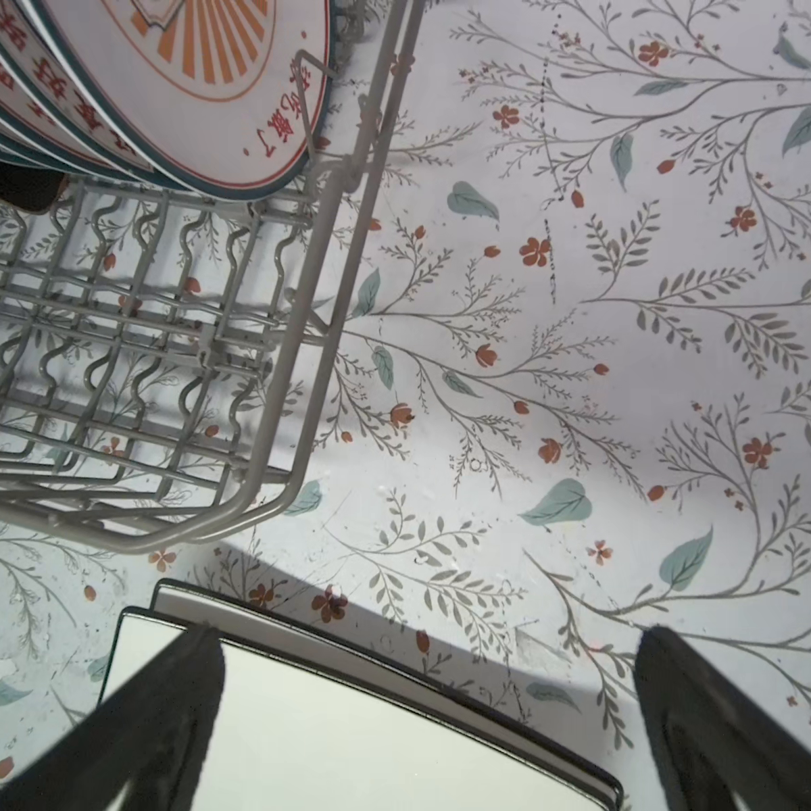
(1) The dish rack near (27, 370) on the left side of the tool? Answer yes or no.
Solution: yes
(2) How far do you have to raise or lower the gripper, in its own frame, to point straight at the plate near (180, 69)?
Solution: 4.6 inches up
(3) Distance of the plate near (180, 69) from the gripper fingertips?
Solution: 9.2 inches
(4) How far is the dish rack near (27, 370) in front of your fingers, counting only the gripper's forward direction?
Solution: 7.2 inches
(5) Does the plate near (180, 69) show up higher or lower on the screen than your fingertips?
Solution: higher
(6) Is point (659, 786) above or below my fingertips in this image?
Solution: below
